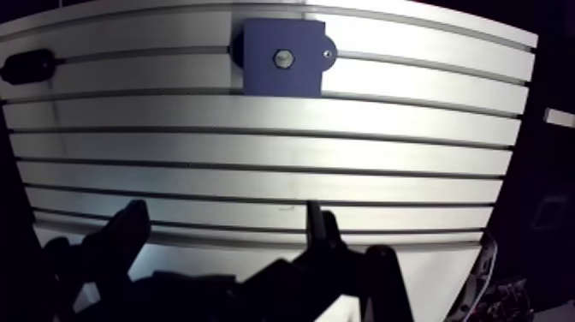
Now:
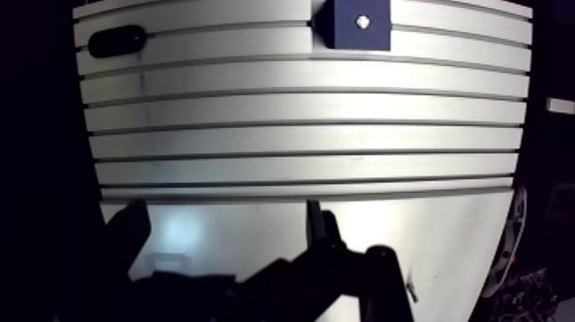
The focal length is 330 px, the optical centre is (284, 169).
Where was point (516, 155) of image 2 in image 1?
[490, 209]
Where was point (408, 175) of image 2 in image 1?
[350, 228]
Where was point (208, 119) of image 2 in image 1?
[122, 156]
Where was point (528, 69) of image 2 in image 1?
[521, 111]
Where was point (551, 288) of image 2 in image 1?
[529, 300]
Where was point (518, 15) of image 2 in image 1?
[518, 43]
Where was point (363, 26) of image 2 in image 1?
[283, 64]
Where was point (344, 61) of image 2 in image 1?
[273, 97]
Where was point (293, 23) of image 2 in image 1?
[211, 49]
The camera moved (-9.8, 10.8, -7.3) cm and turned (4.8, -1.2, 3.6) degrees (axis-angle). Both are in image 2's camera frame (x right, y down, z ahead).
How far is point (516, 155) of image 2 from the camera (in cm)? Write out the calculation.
Same point in image 1: (490, 209)
Lens distortion: too large to triangulate
Depth ≈ 51.5 cm
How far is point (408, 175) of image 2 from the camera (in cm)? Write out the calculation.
Same point in image 1: (350, 228)
Lens distortion: too large to triangulate
Depth ≈ 52.9 cm
